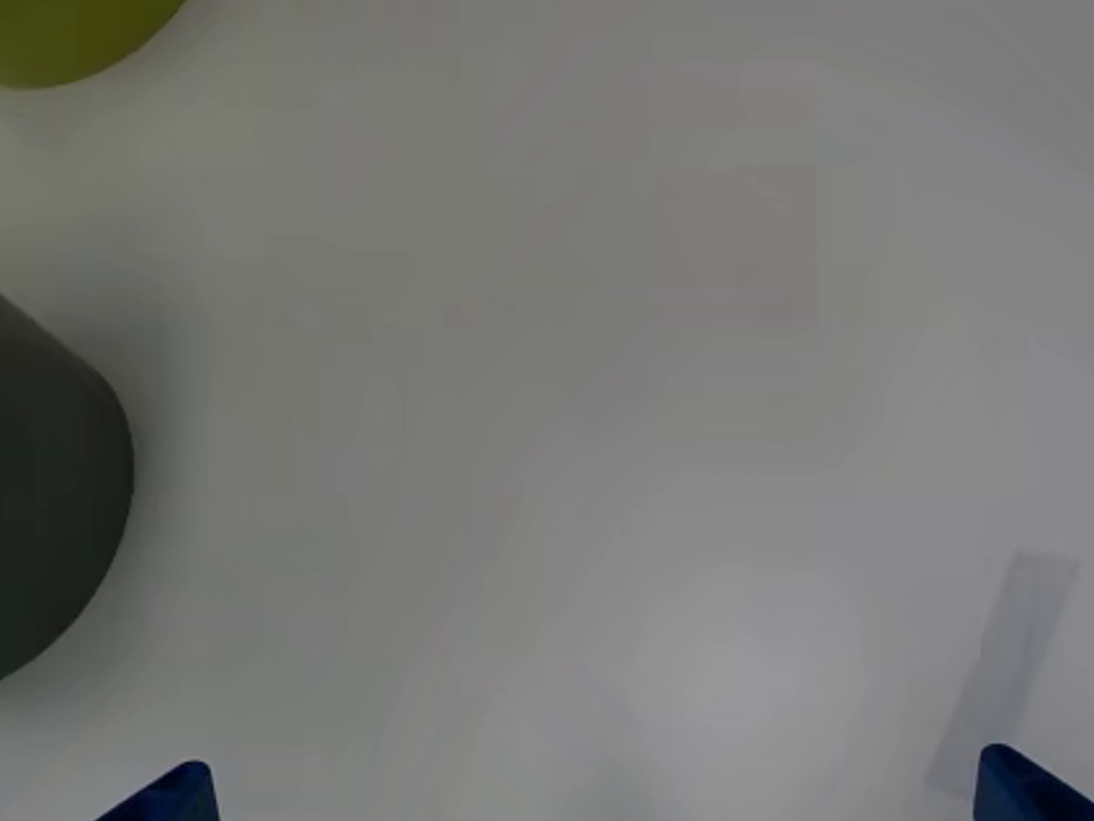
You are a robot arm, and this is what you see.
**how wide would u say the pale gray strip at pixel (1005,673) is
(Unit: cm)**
roughly 1.8 centimeters

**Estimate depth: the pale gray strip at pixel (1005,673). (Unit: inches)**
roughly 12.5 inches

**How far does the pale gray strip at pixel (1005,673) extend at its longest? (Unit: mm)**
roughly 83 millimeters

